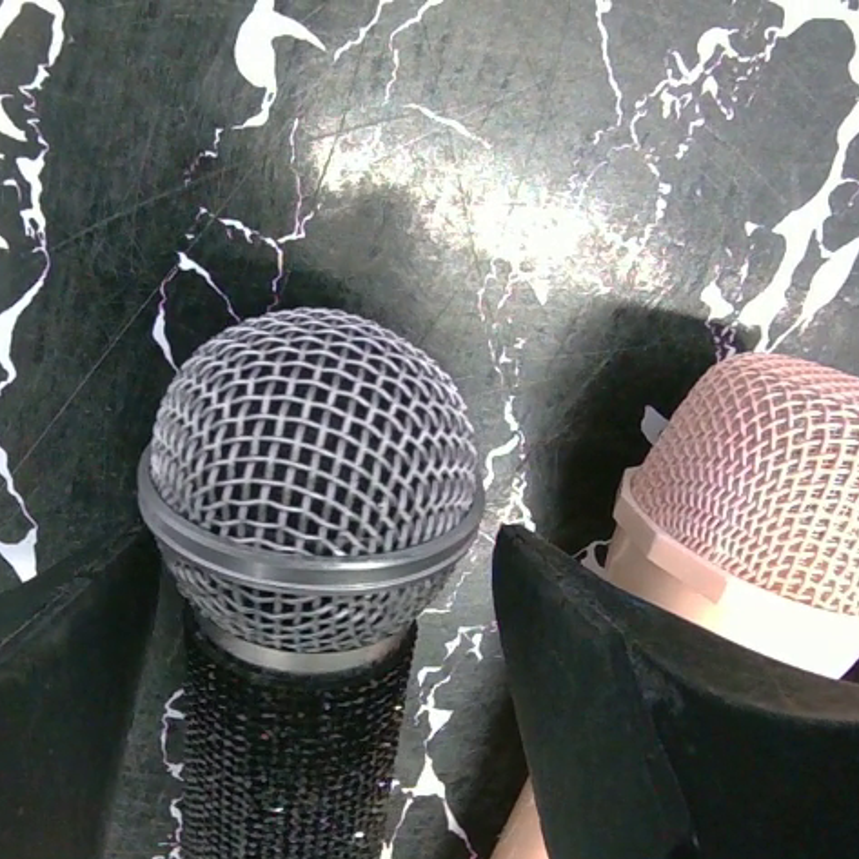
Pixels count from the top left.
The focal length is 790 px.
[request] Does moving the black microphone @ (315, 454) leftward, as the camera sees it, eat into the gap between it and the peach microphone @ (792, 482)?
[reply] No
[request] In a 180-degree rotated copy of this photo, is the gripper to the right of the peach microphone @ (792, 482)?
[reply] Yes
